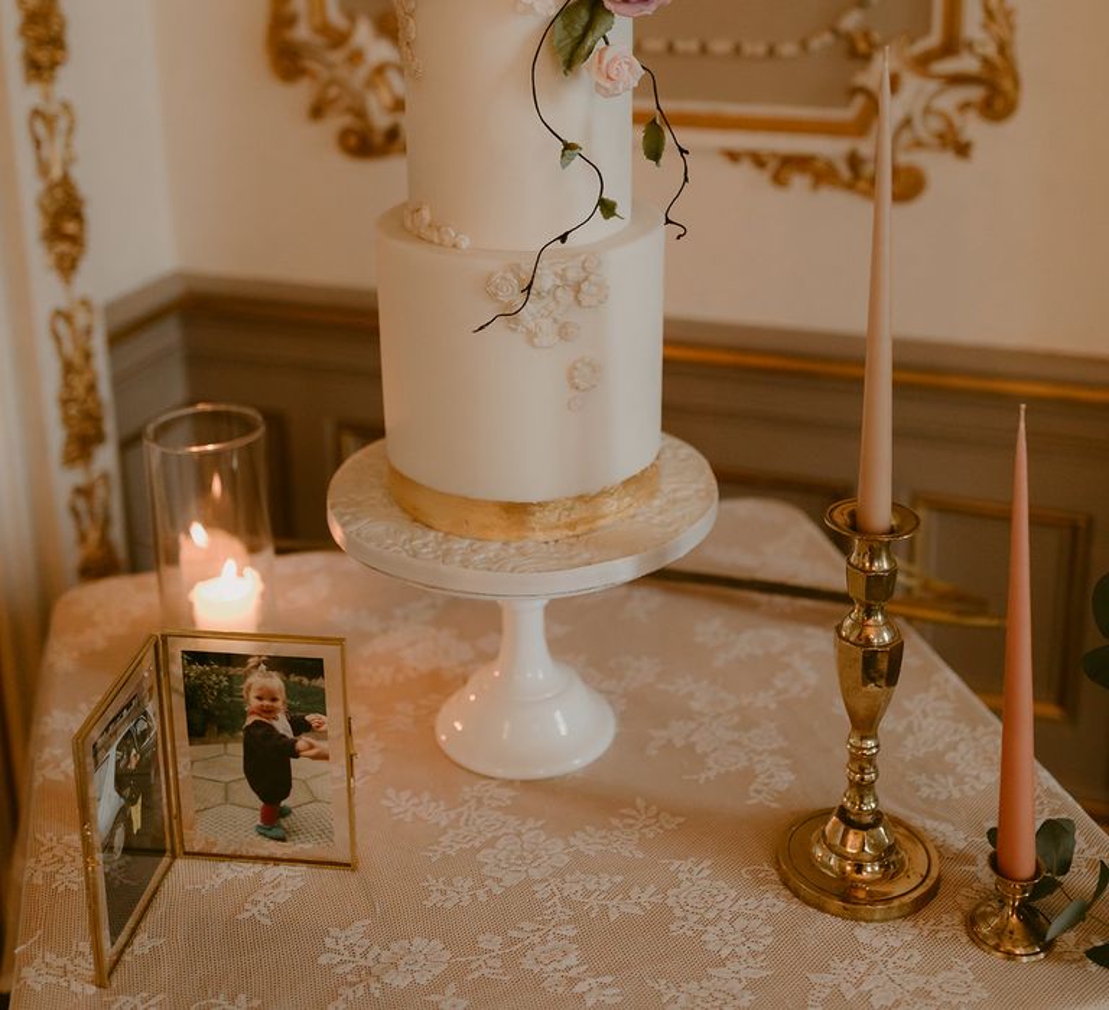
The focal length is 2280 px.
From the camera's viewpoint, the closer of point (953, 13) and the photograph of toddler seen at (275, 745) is the photograph of toddler seen at (275, 745).
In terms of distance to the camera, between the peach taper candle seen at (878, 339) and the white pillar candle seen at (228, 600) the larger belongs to the white pillar candle.
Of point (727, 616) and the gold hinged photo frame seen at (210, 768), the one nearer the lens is the gold hinged photo frame seen at (210, 768).
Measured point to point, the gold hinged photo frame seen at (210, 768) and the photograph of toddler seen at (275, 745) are 0.05 m apart.
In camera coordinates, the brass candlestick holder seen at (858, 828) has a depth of 1.46 m.
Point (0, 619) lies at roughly 2.06 m from the camera.
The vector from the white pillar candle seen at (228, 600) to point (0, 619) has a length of 0.47 m.
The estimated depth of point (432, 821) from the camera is 1.54 m.
